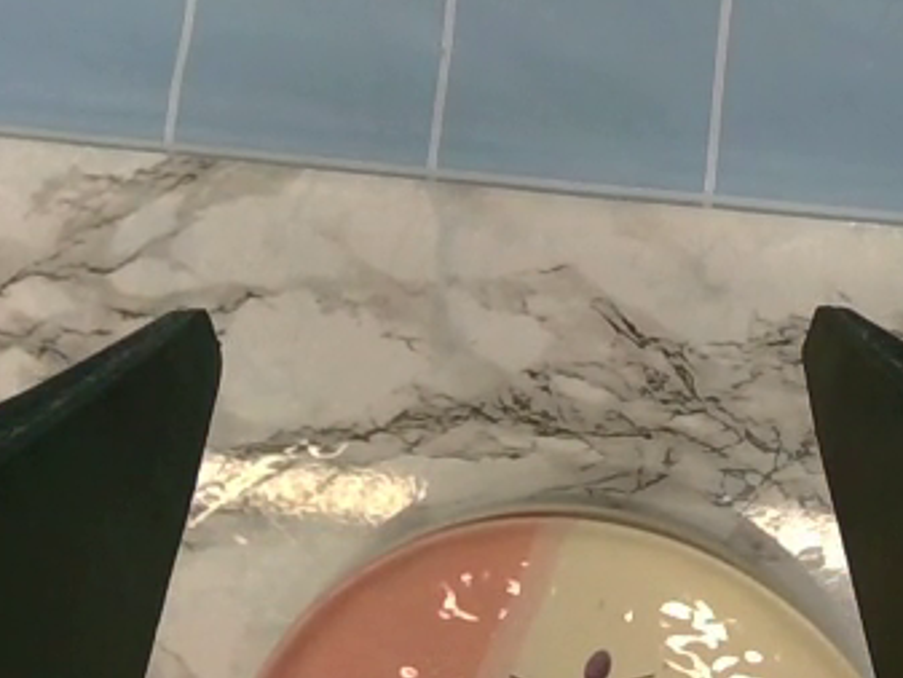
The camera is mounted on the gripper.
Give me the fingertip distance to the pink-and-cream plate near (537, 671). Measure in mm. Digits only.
200
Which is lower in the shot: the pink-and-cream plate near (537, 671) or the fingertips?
the pink-and-cream plate near (537, 671)
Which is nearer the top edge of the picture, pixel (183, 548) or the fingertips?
the fingertips
